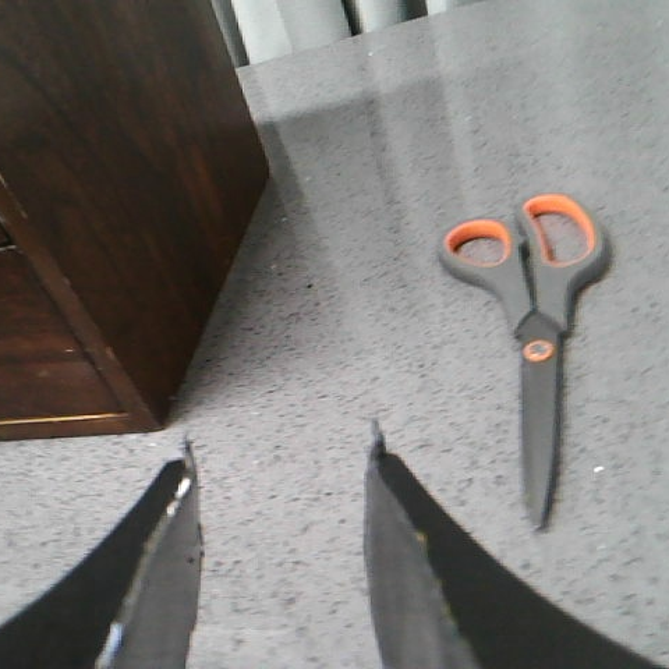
For the quickest grab of the scissors, should the gripper parked at the left or right edge of the picture be used?
A) right
B) left
A) right
To look directly at the scissors, should a person facing the camera head-on turn right or left?
A) left
B) right
A) left
